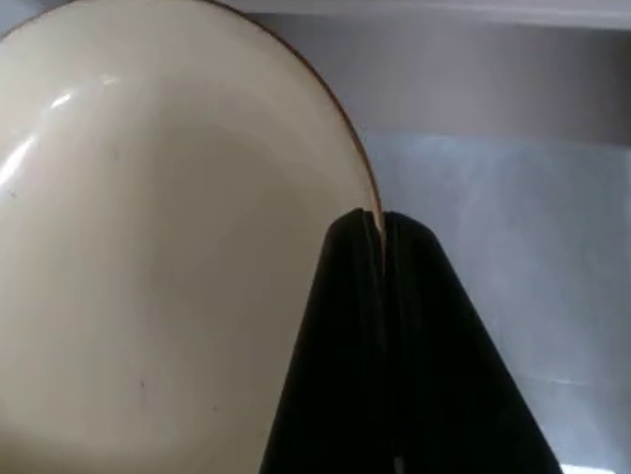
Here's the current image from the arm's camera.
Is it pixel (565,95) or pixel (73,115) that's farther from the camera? pixel (565,95)
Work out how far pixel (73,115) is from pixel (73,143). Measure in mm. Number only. 9
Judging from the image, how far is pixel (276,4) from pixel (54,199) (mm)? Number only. 157
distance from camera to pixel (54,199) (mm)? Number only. 196
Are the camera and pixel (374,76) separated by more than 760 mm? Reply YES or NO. NO
